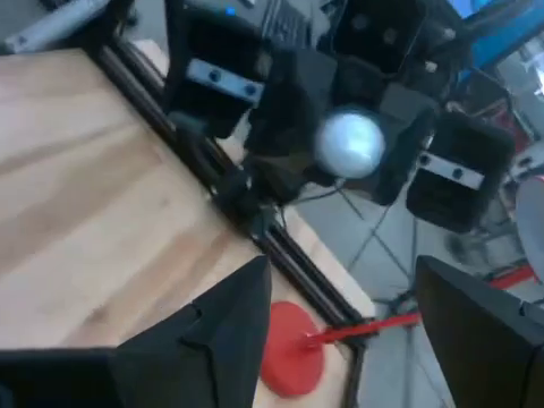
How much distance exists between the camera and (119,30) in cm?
67.2

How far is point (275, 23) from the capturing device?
43.97 inches

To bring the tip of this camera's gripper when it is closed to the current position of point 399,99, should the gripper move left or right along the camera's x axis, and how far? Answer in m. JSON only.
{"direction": "right", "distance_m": 0.041}

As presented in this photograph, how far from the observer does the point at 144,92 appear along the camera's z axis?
662mm

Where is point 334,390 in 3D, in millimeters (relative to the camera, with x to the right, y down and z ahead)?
(110, 326, 632)

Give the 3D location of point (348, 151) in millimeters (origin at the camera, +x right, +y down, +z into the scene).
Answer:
(26, -17, 121)

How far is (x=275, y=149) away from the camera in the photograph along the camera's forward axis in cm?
18.6

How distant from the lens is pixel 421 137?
0.18 metres

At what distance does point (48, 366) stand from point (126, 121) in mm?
631

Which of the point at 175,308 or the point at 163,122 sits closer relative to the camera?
the point at 175,308

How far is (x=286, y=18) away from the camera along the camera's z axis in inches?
47.16

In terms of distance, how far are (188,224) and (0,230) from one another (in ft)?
0.78

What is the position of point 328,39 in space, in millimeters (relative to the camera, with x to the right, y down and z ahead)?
(33, -95, 210)

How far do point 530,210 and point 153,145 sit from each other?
0.56 m

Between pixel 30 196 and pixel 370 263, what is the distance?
8.898 ft

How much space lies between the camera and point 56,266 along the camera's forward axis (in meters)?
0.43

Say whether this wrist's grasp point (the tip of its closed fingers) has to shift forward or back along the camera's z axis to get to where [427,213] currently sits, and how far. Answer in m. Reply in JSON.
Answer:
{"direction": "forward", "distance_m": 0.103}

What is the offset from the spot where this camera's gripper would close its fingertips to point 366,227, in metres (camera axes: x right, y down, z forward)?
(0.818, 0.186, 3.085)

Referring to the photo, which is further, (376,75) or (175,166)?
(175,166)

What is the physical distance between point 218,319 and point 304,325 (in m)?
0.58

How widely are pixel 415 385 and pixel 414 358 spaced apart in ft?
0.75

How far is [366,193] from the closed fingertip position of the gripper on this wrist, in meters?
0.08

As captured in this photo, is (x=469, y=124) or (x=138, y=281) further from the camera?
(x=138, y=281)

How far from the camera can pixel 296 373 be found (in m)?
0.55

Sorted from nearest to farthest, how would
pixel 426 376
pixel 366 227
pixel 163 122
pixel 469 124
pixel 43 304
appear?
pixel 469 124
pixel 43 304
pixel 163 122
pixel 426 376
pixel 366 227

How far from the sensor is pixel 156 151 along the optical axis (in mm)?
630

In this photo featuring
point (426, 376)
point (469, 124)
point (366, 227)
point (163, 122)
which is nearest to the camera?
point (469, 124)
